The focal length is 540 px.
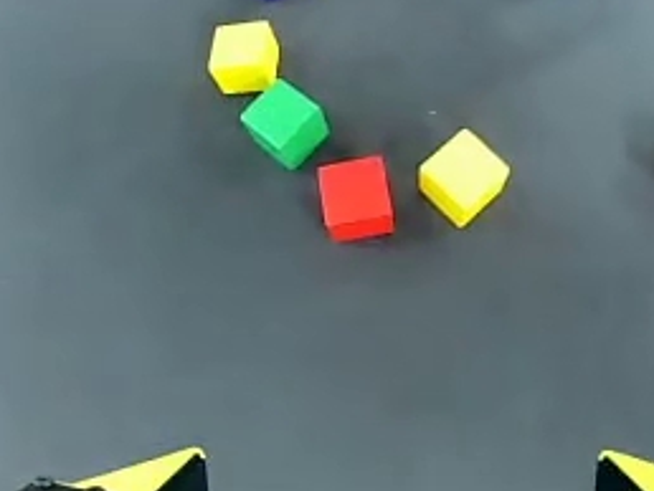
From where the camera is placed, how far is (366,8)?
0.303 m

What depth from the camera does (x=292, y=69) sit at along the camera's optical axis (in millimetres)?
299

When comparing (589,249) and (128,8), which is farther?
(128,8)

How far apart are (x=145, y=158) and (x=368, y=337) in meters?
0.167

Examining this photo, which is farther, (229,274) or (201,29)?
(201,29)

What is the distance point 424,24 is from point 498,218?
0.419 feet

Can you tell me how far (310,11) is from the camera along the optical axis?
12.16 inches

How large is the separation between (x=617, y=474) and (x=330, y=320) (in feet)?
0.590

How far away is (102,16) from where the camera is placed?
0.341 m

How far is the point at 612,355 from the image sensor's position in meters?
0.231

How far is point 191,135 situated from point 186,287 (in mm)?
88

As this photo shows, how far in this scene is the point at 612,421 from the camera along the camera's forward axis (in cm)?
22.2

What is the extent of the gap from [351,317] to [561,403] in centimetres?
11.1

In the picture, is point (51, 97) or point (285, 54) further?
point (51, 97)

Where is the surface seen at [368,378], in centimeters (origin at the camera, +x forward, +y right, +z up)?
(24.9, 1.9, -6.3)

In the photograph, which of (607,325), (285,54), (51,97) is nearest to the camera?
(607,325)

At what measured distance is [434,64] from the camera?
0.937ft

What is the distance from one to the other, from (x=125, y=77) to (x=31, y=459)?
244 mm

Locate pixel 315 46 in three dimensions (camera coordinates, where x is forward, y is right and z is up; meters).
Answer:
(0.301, -0.009, 0.117)

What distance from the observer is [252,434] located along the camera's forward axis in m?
0.251

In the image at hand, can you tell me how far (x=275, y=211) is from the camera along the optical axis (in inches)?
10.96

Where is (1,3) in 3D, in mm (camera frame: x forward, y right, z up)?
(374, -296, 213)

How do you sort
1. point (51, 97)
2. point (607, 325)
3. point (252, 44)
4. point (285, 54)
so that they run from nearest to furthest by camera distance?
point (607, 325) → point (252, 44) → point (285, 54) → point (51, 97)
